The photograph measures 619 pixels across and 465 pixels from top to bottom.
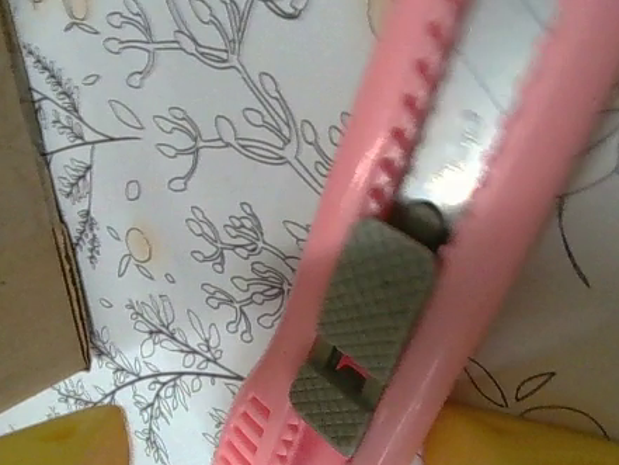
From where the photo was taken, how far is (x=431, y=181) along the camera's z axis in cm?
7.3

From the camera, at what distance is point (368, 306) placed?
7.6 cm

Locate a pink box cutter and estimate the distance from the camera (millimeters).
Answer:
(430,236), 75 millimeters

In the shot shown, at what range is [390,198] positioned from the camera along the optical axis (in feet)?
0.251

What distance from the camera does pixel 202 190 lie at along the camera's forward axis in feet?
0.360

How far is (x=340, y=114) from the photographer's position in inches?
3.37

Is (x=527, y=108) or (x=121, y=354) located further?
(x=121, y=354)

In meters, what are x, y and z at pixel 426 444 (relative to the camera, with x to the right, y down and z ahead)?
(0.019, 0.035, 0.093)

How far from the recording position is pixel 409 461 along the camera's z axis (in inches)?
3.36

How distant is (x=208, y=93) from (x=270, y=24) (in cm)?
1.9

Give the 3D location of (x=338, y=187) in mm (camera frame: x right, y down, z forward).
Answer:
(4, -6, 76)

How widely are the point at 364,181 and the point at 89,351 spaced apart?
0.398 ft

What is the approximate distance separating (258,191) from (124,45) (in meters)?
0.043

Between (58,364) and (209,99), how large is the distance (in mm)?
96

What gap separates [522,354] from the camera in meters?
0.081

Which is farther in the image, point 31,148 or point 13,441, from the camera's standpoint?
point 31,148

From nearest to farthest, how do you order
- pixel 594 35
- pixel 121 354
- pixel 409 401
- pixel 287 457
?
1. pixel 594 35
2. pixel 409 401
3. pixel 287 457
4. pixel 121 354

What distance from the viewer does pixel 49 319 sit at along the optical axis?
14.7 cm
